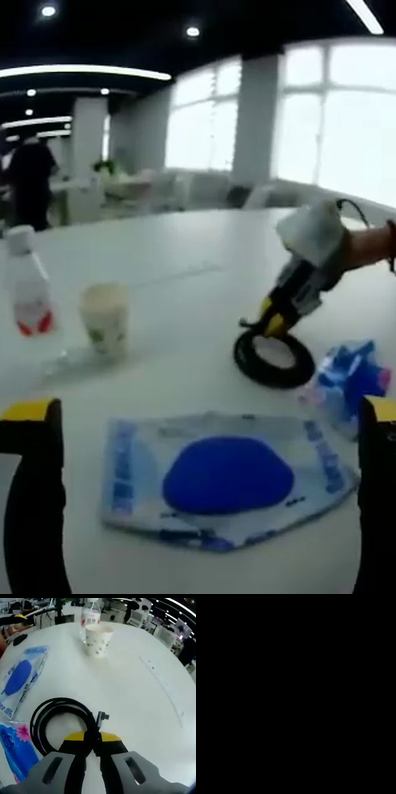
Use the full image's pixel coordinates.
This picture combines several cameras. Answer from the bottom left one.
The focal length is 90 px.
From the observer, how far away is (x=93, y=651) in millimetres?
203

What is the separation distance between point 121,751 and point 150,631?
3.69 m

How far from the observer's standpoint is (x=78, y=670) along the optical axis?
0.19 meters

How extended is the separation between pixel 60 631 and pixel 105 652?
263 mm

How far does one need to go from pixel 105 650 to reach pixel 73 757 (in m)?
0.23

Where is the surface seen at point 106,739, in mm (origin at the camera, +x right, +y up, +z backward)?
(10, -47, -85)

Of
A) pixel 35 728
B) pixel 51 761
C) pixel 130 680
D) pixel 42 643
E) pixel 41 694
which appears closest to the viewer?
pixel 51 761

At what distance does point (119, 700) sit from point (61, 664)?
160 millimetres

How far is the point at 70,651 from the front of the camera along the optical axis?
22.0cm

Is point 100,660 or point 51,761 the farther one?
point 100,660

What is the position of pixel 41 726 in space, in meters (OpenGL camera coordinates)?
(-0.091, -0.051, -0.114)

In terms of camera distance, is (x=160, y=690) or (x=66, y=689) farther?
(x=160, y=690)

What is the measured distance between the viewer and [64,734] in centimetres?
12.2

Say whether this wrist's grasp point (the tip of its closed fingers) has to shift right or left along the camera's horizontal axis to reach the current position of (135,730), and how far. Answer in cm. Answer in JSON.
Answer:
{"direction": "right", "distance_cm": 6.8}

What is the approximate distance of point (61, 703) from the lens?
0.14m

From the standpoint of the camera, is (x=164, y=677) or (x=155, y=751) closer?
(x=155, y=751)

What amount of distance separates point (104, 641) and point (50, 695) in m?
0.17

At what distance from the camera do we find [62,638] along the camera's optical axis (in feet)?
0.85

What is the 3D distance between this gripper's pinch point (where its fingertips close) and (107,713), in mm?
34

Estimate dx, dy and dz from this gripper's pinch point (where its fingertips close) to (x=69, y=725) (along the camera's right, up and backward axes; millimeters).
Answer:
(-49, 5, -2)

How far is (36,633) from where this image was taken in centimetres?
28.6

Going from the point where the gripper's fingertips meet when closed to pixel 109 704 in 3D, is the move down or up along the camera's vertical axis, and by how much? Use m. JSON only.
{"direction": "up", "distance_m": 0.036}

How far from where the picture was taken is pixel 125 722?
0.15m

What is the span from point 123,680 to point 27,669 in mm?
237

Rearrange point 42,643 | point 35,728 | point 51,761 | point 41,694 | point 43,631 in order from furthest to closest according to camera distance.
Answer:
point 43,631
point 42,643
point 41,694
point 35,728
point 51,761

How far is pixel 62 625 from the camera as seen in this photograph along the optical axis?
1.153ft

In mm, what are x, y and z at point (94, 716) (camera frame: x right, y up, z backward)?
(-6, -35, -145)
